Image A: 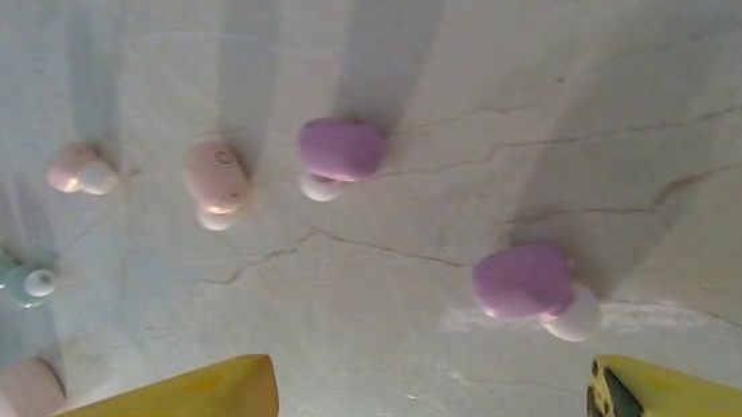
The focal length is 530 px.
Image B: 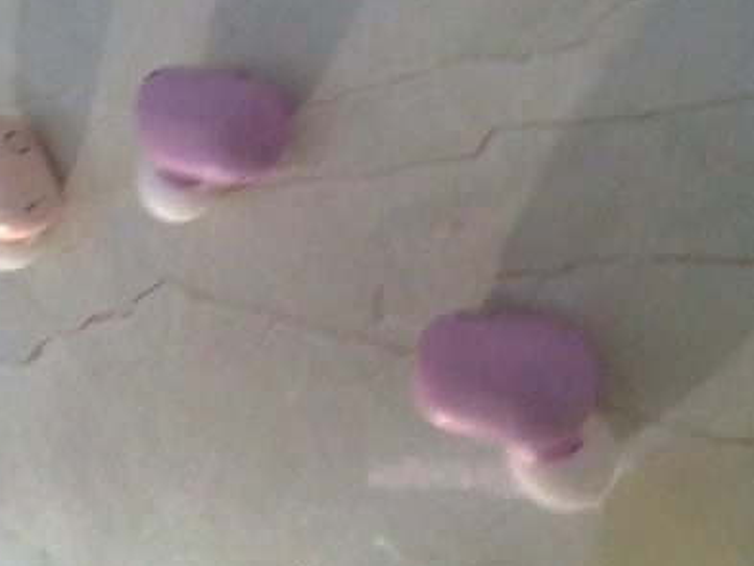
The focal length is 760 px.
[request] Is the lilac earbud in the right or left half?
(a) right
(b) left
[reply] a
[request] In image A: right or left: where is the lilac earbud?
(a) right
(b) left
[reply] a
